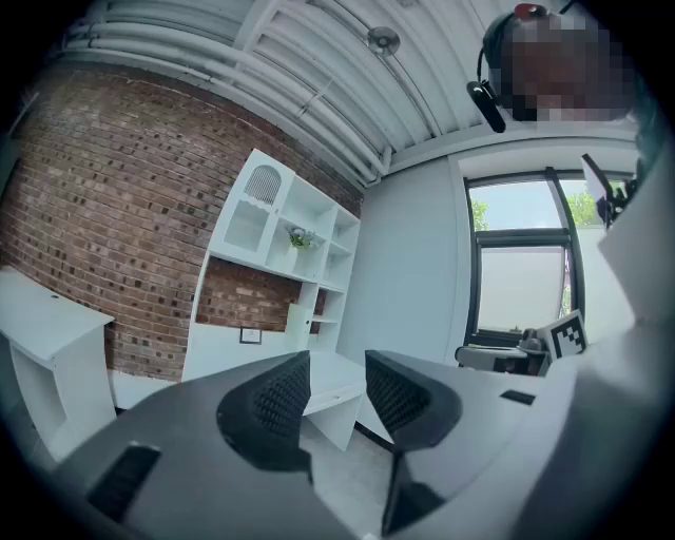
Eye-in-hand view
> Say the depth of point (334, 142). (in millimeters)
I'd estimate 1282 mm.
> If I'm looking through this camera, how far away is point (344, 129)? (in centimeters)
About 112.2 cm.
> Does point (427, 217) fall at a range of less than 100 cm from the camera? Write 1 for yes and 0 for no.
0
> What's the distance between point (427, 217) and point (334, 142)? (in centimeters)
113.8 cm or so.
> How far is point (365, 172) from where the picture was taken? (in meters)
Estimated at 1.591 m.
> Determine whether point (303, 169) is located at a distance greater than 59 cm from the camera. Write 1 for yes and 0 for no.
1
